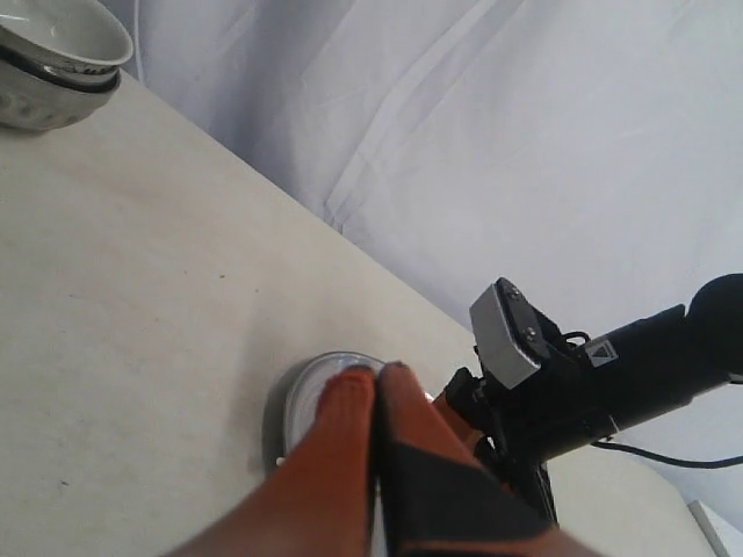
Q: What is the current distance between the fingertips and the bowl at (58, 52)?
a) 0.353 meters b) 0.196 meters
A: a
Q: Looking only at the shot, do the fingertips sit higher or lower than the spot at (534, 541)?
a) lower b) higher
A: b
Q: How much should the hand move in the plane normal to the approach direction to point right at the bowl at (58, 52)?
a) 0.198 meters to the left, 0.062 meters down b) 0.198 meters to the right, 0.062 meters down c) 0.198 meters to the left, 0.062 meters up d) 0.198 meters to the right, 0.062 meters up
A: c
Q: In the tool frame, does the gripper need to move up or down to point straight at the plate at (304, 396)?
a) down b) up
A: a
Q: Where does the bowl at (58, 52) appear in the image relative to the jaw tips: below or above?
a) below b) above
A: b
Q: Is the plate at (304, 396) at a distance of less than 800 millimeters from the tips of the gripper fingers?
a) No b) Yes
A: b
